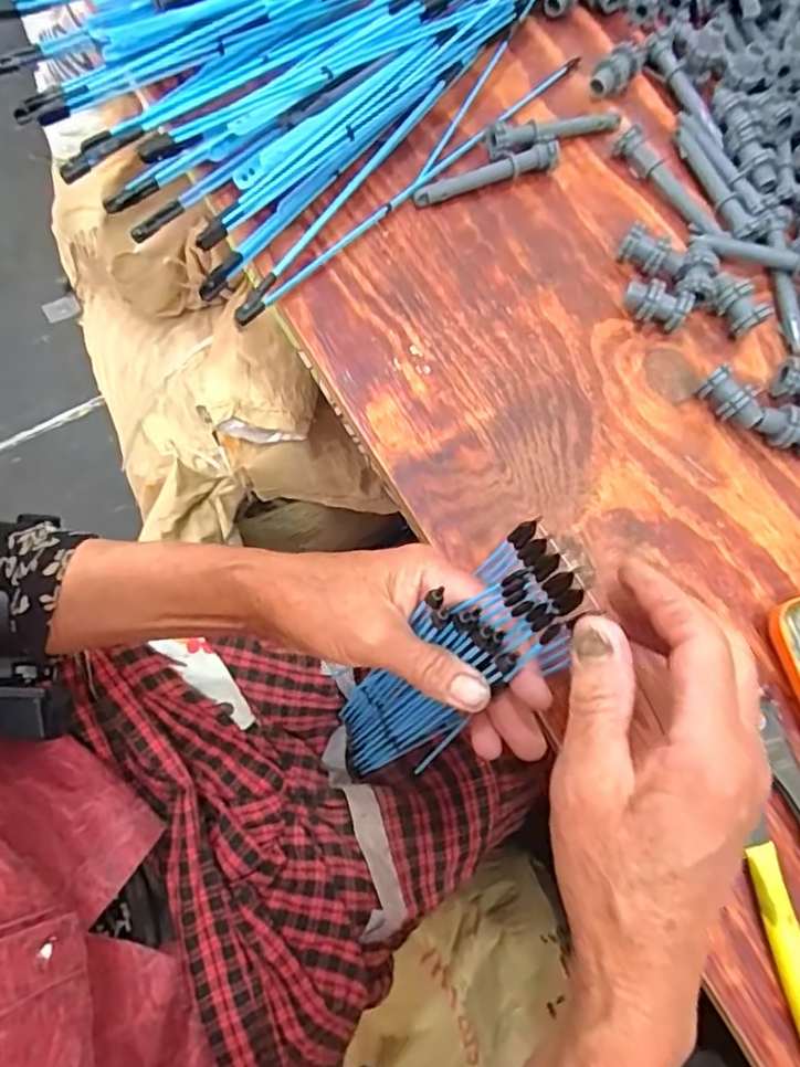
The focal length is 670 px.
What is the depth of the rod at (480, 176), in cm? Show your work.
Endpoints: (413, 196), (559, 152)
Actual size ≈ 9.6 cm
Apparent size = √((559 − 413)² + (196 − 152)²) = 152 px
Depth = focal length × actual size / apparent size = 670 × 9.6 / 152 = 42.3 cm
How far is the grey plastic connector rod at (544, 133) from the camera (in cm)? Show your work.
Endpoints: (484, 144), (618, 113)
Actual size ≈ 8.9 cm
Apparent size = √((618 − 484)² + (144 − 113)²) = 138 px
Depth = focal length × actual size / apparent size = 670 × 8.9 / 138 = 43.2 cm
